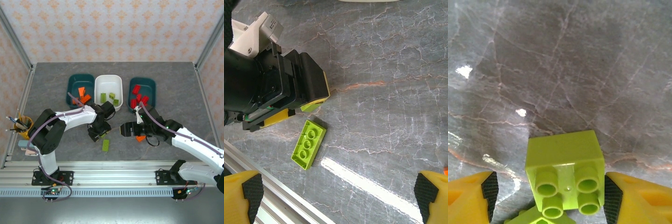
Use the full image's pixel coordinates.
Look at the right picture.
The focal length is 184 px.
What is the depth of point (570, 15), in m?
0.062
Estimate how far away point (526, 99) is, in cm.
7.8
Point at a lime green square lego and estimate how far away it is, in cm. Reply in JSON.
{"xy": [565, 170], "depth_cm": 7.2}
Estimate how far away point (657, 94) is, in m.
0.077
